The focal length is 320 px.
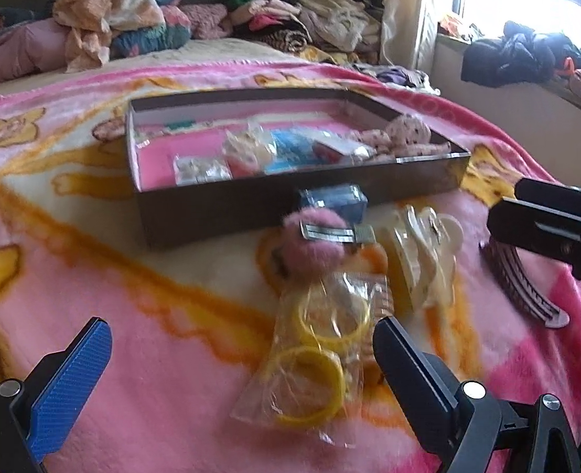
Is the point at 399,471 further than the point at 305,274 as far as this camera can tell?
No

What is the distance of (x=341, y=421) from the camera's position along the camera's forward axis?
0.400 feet

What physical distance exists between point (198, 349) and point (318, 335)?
0.178ft

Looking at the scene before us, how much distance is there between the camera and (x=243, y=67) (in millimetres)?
682

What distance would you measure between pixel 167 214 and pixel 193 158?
0.09 meters

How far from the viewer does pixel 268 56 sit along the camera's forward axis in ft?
3.04

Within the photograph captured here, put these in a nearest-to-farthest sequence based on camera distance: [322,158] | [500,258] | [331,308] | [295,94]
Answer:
[331,308] < [500,258] < [322,158] < [295,94]

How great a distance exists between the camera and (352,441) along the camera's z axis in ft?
0.38

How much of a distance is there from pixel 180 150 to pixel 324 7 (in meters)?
1.74

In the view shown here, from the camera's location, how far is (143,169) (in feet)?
0.83

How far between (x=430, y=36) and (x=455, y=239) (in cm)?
193.5

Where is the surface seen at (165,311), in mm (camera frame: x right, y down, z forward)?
(-61, 38, 148)

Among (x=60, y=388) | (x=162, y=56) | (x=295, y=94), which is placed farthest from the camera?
(x=162, y=56)

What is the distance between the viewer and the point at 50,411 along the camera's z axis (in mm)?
54

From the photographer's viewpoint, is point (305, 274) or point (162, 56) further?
point (162, 56)

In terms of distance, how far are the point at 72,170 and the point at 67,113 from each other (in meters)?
0.22

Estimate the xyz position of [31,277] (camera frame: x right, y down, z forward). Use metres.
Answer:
(-0.146, 0.024, 0.139)

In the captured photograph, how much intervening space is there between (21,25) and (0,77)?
0.727ft

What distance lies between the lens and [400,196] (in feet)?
0.84

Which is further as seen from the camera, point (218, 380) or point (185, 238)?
point (185, 238)

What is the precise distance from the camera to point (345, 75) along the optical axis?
688 mm

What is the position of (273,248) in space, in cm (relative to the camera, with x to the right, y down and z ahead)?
(-0.9, 0.7, 18.4)

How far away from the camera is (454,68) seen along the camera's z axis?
1523mm
